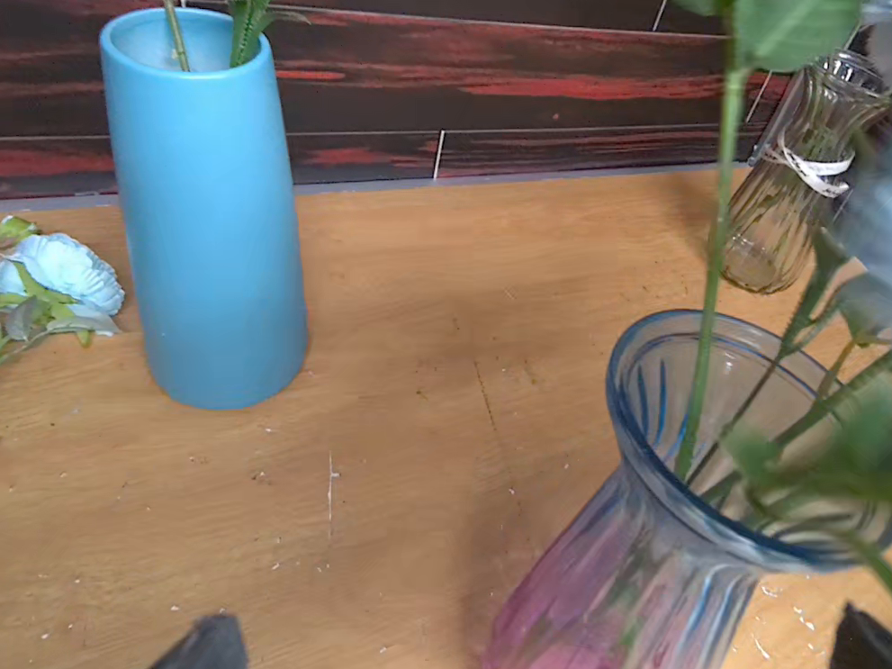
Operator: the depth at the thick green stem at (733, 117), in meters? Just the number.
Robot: 0.203
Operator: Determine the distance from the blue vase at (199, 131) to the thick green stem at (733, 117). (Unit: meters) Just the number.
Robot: 0.237
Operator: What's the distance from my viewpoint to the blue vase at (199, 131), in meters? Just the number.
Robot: 0.284
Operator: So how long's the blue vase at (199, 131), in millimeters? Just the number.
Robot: 219
